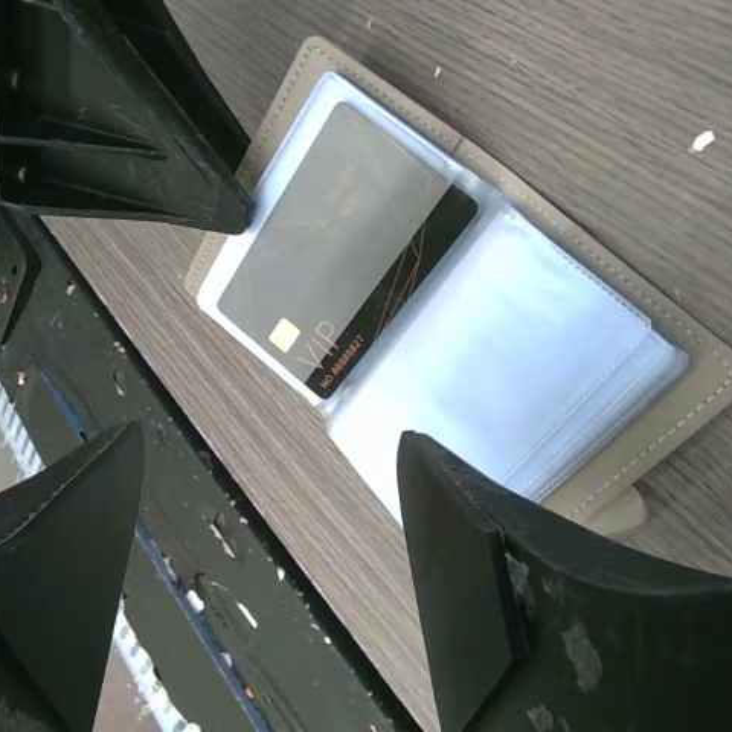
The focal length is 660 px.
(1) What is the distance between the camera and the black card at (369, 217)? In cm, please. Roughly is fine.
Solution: 20 cm
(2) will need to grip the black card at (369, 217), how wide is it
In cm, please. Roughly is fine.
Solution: 5 cm
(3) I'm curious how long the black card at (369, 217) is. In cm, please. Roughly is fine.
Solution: 8 cm
